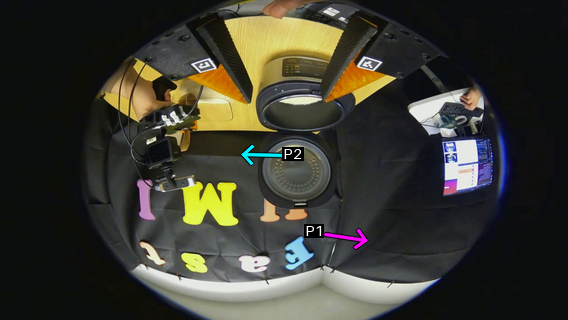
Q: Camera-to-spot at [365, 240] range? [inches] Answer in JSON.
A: {"answer_in": 27.3}
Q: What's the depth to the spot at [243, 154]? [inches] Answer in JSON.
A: {"answer_in": 30.7}
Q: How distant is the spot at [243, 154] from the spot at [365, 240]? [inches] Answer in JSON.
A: {"answer_in": 40.9}
